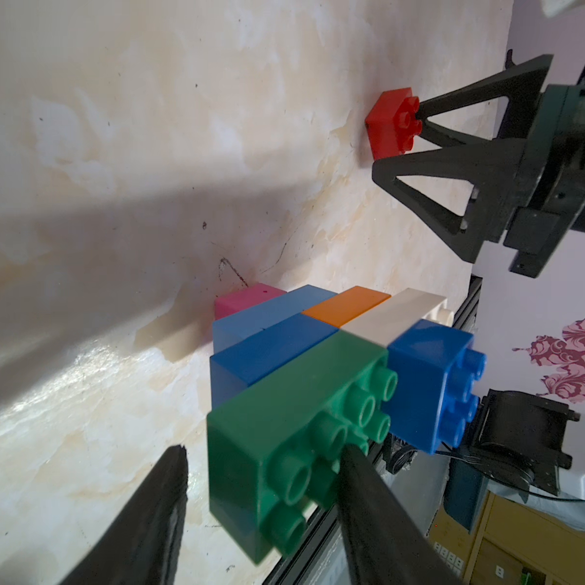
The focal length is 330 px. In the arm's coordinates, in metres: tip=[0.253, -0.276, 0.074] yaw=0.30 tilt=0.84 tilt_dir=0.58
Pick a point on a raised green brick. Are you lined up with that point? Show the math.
Raised green brick: pixel (293, 436)
Spot straight below the gripper: (258, 466)
Gap right in the picture ≈ -0.005 m (measured parallel to the ground, though from here the point appears right of the landing spot)
Gap up in the picture ≈ 0.020 m
Picture right, in the arm's axes = (cos(yaw), sin(yaw)) = (cos(0.30), sin(0.30)) = (0.955, 0.296)
Picture up, in the arm's axes = (-sin(yaw), cos(yaw)) = (-0.296, 0.955)
Move = gap right · picture right + gap up · picture up = -0.005 · (0.955, 0.296) + 0.020 · (-0.296, 0.955) = (-0.011, 0.018) m
Target = tip + move = (0.253, -0.276) + (-0.011, 0.018) = (0.242, -0.258) m
Distance to move = √((-0.011)² + 0.018²) = 0.021 m
Lined up (within 0.02 m)? 0.021 ≥ 0.02, so no
